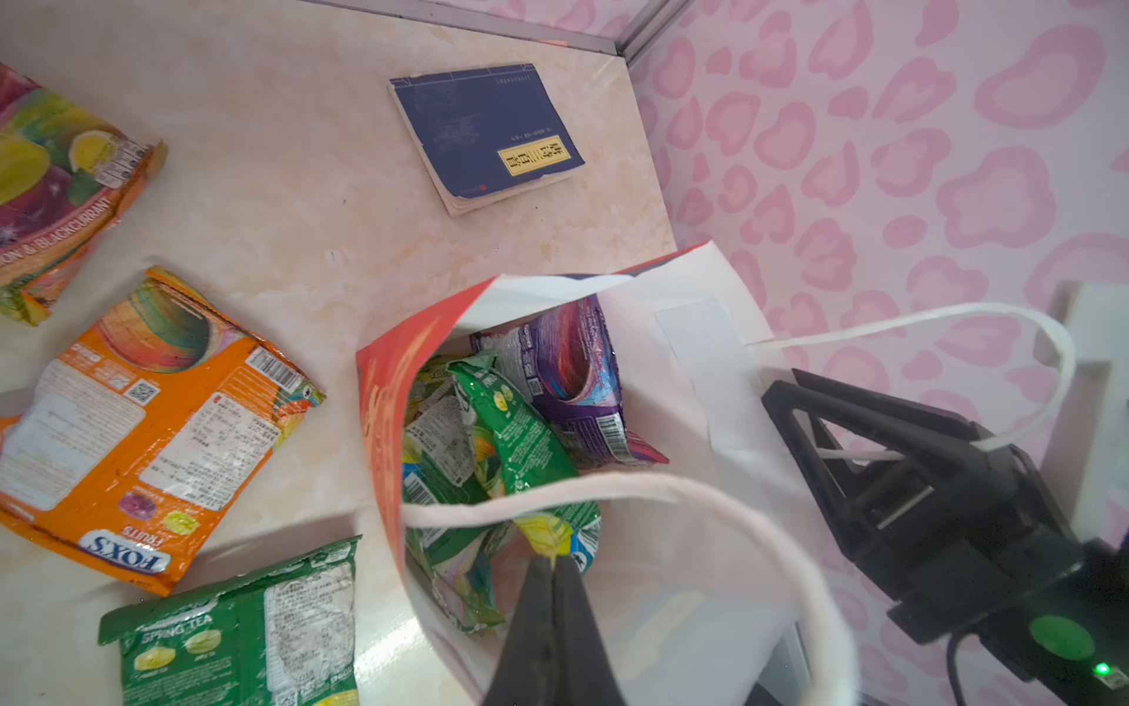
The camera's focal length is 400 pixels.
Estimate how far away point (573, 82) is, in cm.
52.2
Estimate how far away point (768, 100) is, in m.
0.508
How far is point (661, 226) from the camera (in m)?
0.586
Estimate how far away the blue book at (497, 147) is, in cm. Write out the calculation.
Real size ~ 13.5 cm
Edges: (462, 70), (518, 192)
Size in pixels = sqrt((518 - 462)**2 + (192 - 70)**2) = 134 px
Depth = focal length * real size / size in pixels = 400 * 13.5 / 134 = 40.3 cm
